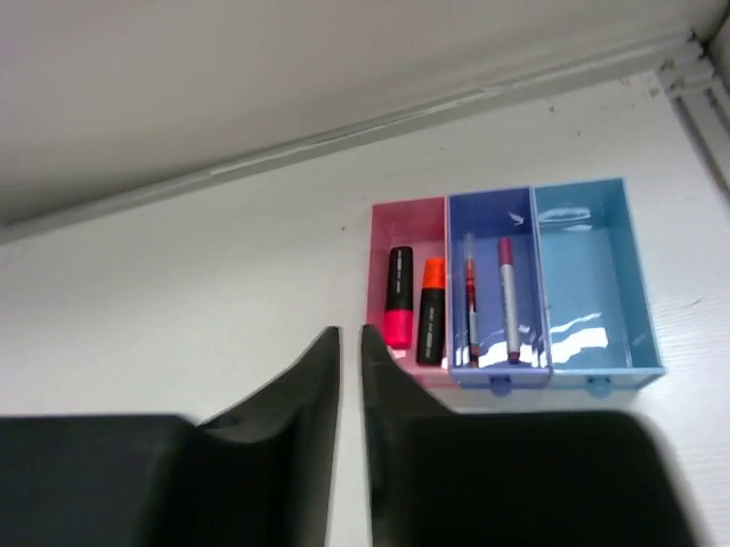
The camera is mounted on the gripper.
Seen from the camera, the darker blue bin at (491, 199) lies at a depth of 16in.
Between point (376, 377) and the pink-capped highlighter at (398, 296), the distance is 14in.
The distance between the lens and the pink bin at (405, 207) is 17in.
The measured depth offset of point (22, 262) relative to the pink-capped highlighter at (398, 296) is 9in.
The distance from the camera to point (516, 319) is 16in.
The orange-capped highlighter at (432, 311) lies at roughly 17in from the camera.
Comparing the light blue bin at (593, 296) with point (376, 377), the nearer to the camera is point (376, 377).
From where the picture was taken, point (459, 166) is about 20in away.
